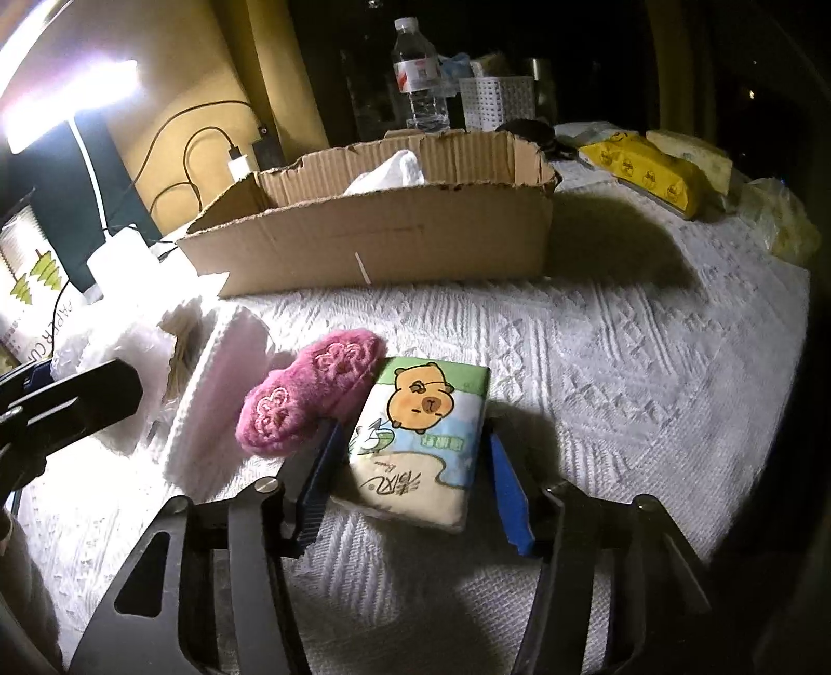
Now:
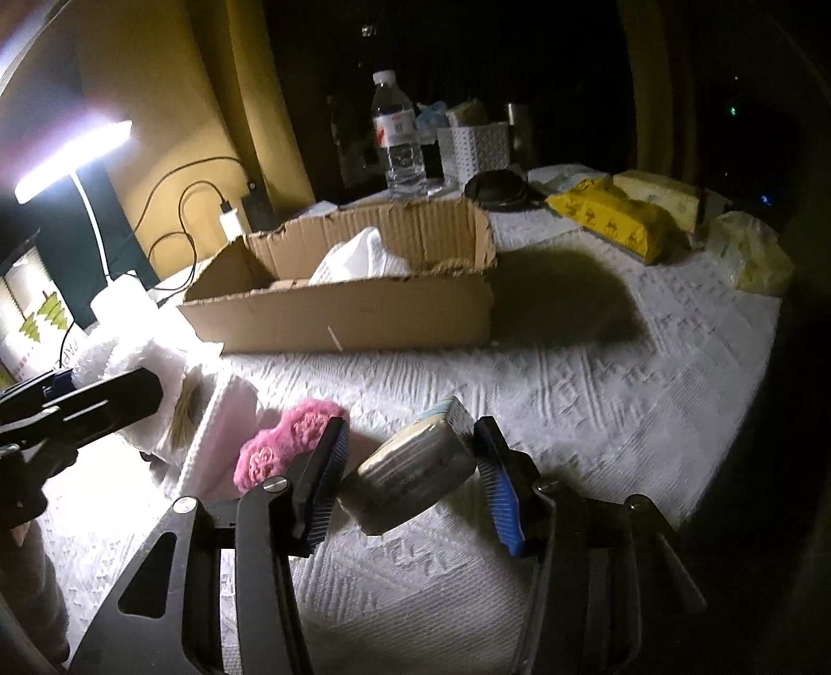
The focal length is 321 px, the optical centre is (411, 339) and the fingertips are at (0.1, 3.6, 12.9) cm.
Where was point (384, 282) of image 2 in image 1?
[428, 191]
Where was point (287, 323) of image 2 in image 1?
[306, 249]
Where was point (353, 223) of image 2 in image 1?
[380, 153]
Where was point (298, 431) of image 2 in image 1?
[322, 365]
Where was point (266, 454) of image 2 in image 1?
[279, 397]
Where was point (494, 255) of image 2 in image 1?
[553, 173]
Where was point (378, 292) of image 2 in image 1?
[420, 206]
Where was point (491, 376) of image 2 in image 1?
[548, 311]
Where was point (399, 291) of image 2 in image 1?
[444, 205]
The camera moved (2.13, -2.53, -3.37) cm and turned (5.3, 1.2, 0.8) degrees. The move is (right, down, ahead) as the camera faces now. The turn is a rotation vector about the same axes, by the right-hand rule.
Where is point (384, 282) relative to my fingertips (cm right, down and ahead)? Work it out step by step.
Match in image 1: (428, 191)
Lens distortion: too large to triangulate
Estimated depth ≈ 18.6 cm
Right of the camera = (x - centre x) * depth / focal length = (384 - 411) * 18.6 / 321 = -1.6 cm
Down from the camera = (y - centre y) * depth / focal length = (282 - 339) * 18.6 / 321 = -3.3 cm
From the fingertips = (right, down, depth) - fingertips = (-1.6, -3.3, 18.6) - (0.1, 3.6, 12.9) = (-1.7, -6.9, 5.7) cm
Between the fingers? no
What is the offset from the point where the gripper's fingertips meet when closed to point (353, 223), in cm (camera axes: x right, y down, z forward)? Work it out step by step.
Match in image 1: (380, 153)
Lens distortion: too large to triangulate
Estimated depth ≈ 29.3 cm
Right of the camera ≈ -5.6 cm
Down from the camera ≈ -11.3 cm
From the fingertips = (right, down, depth) - fingertips = (-5.6, -11.3, 29.3) - (0.1, 3.6, 12.9) = (-5.7, -14.9, 16.4) cm
Between the fingers? no
